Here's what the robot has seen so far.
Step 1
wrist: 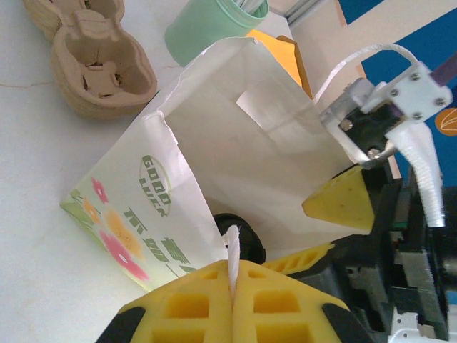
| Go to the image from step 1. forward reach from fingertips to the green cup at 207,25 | 16.4in |
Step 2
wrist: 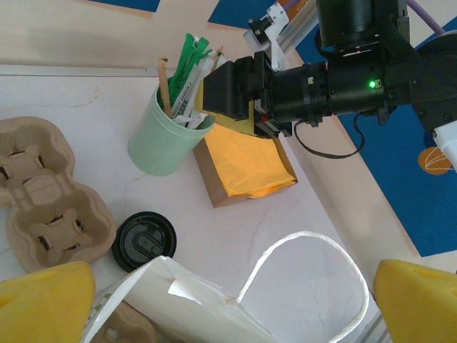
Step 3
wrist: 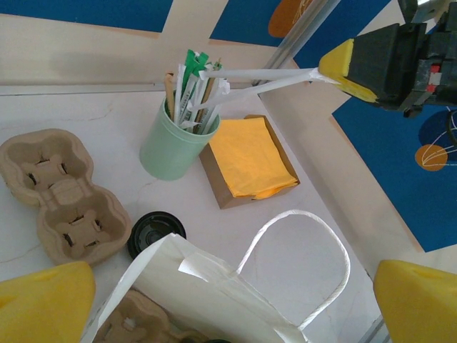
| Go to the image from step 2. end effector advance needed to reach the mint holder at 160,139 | 13.5in |
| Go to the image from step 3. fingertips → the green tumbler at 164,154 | 16.9in |
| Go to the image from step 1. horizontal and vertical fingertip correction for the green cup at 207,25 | left: 1.5in / up: 3.5in |
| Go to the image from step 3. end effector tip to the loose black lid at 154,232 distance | 15.7in |
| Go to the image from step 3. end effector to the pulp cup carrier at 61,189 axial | 10.4in |
